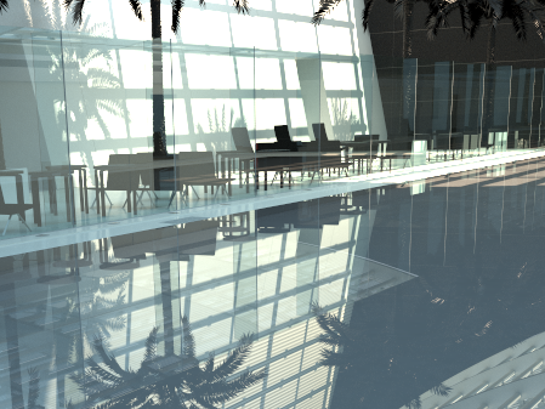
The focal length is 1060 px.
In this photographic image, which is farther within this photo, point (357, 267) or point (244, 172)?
point (244, 172)

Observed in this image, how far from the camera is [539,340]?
7.39m

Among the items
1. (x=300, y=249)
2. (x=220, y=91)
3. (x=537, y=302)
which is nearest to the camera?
(x=537, y=302)

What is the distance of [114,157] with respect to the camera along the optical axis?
54.4 ft

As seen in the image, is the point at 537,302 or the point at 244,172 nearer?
the point at 537,302

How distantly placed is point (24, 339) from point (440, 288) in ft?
12.7

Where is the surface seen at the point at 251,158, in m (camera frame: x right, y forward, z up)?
(-0.39, 20.54, 0.81)

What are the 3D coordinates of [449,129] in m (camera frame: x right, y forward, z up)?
(4.76, 30.68, 1.90)

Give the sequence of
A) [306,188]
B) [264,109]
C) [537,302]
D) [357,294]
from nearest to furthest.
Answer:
[537,302] < [357,294] < [264,109] < [306,188]

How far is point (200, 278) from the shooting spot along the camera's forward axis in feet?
35.0

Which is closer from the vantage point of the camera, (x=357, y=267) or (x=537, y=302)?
(x=537, y=302)

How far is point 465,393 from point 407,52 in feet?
83.2

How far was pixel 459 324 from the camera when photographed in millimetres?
8013

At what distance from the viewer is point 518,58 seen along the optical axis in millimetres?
40969

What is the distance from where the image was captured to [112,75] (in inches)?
652

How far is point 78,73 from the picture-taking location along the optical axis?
15.8 metres

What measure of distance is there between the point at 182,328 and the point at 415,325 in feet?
5.71

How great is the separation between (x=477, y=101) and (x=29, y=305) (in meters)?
25.1

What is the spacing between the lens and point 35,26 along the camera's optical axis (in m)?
25.5

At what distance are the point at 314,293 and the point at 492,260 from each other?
2.70m

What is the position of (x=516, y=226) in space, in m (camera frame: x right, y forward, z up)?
(3.25, 14.83, -0.32)

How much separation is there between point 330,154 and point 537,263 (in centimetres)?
1274

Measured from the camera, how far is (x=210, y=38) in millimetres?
32504
